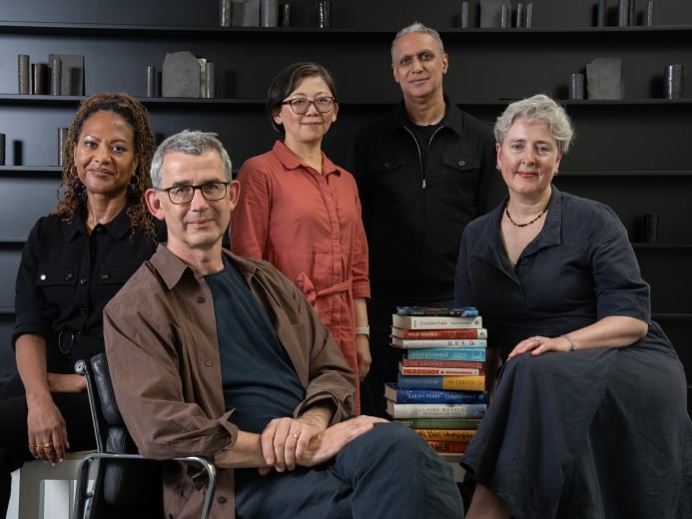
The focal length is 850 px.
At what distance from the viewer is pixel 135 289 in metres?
2.18

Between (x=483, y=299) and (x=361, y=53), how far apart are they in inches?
117

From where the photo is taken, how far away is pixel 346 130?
5325 millimetres

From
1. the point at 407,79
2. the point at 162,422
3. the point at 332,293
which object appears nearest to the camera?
the point at 162,422

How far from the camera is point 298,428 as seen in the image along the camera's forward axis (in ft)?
6.81

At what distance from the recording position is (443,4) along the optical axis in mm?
5350

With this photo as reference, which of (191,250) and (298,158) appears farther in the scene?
(298,158)

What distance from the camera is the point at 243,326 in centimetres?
229

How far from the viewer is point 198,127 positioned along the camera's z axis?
17.7 ft

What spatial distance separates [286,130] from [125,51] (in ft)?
8.81

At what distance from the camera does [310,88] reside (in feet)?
9.88

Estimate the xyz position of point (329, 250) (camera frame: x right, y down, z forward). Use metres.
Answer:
(-0.06, -0.03, 3.05)

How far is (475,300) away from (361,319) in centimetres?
55

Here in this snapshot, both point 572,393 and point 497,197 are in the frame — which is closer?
point 572,393

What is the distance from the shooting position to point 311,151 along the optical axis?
3.09m

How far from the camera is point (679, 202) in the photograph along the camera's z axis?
5405mm

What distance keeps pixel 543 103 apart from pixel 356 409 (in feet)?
4.05

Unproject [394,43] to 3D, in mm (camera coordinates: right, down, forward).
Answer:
(212, -939, 3689)

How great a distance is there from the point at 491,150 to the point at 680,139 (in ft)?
7.50

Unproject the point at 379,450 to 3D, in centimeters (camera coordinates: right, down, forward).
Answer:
(8, 44, 194)

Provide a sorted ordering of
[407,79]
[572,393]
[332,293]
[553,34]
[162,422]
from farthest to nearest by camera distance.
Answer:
[553,34]
[407,79]
[332,293]
[572,393]
[162,422]

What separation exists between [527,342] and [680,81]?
3343mm

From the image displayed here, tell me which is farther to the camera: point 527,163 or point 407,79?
point 407,79
